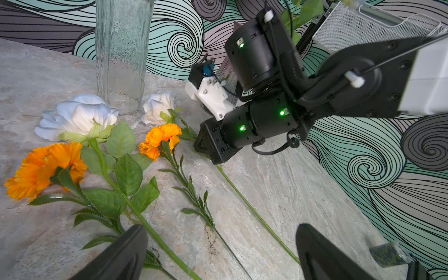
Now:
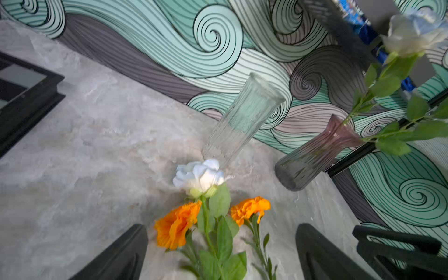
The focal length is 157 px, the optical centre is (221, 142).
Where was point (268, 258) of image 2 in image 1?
[189, 176]
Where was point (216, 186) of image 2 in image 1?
[106, 125]
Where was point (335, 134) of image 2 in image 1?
hidden
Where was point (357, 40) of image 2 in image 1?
out of view
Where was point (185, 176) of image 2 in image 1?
[55, 123]
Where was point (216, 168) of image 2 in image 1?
[97, 104]
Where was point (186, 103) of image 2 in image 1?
[71, 53]
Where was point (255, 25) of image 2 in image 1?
out of view
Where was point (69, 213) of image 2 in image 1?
out of view
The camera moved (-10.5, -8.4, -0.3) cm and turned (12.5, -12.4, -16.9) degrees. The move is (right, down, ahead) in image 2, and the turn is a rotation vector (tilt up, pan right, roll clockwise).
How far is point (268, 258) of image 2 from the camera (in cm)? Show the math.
In image 1: (189, 176)
Lens distortion: small, but non-square pixels can throw off triangulation
Estimated depth ≈ 28.0 cm
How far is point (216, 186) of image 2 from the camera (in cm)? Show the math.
In image 1: (106, 125)
Lens distortion: small
Without the rotation = (106, 125) rotated by (-12.5, 12.4, 16.9) degrees = (156, 135)
Disparity in x = 156 − 216 = -60 px
Pixels from centre = 156 − 221 = -65 px
Depth = (focal length × move right − pixels from centre × move ahead) / disparity = (157 × (-10.5) − (-65) × (-0.3)) / (-60) = (-1648.5 − 19.5) / (-60) = -1668 / (-60) = 27.8 cm
